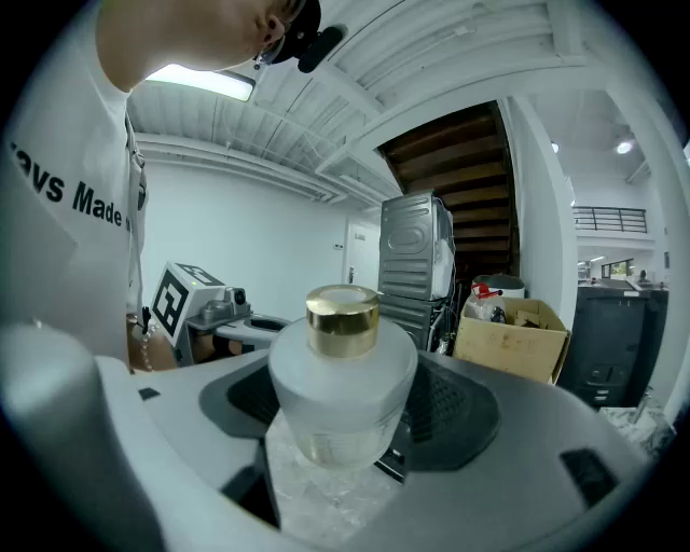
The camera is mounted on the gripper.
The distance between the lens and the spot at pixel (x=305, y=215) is 246.4 cm.
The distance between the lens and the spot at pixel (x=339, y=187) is 232.8 cm.
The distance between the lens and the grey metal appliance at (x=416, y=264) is 114.1 cm.
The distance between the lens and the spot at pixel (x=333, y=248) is 284.6 cm.
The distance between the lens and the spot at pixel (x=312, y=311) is 5.8 cm.
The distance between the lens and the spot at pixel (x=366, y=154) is 156.5 cm.
